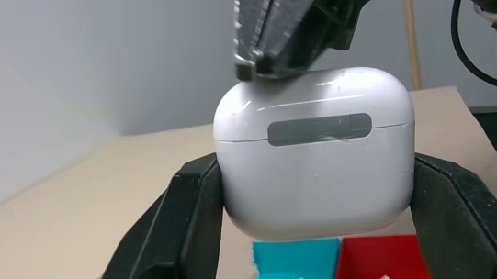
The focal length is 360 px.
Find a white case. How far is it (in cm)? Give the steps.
Location: (315, 148)
Edges: (219, 164), (413, 144)
Span in pixels = √((413 − 219)² + (164 − 144)²) = 195 px
Real span ≈ 4.8 cm
Depth = focal length × real span / span in pixels = 360 × 4.8 / 195 = 8.9 cm
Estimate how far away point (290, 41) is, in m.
0.071
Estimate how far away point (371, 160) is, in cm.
8.7
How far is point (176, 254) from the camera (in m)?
0.061
